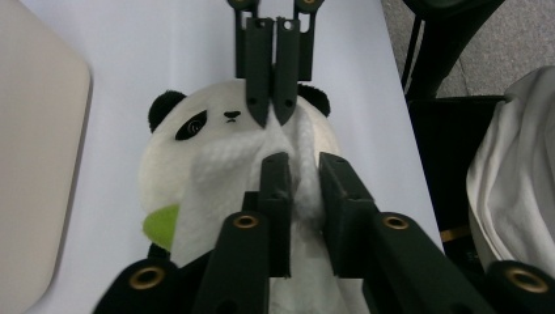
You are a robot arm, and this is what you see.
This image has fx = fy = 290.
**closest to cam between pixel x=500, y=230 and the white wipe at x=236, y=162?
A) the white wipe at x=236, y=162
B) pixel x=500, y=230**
A

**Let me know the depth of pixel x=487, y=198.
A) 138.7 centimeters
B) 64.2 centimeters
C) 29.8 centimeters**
C

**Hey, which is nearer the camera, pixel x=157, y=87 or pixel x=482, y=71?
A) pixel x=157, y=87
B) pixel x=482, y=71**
A

